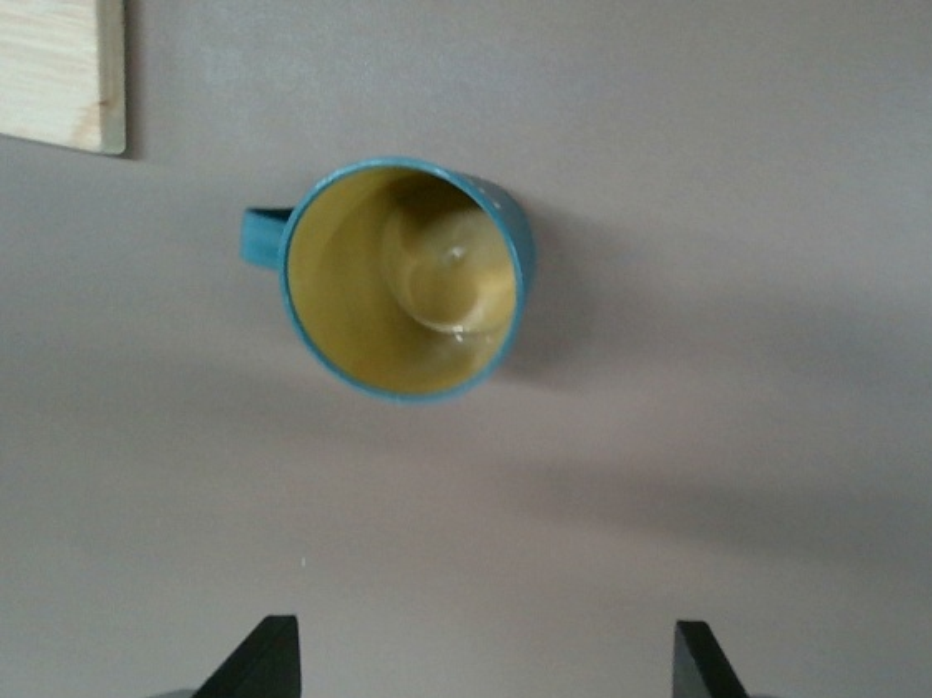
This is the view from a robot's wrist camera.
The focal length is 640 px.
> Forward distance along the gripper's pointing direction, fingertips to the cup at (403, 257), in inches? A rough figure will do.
6 inches
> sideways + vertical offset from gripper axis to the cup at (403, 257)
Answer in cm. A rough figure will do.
left 5 centimetres / up 11 centimetres
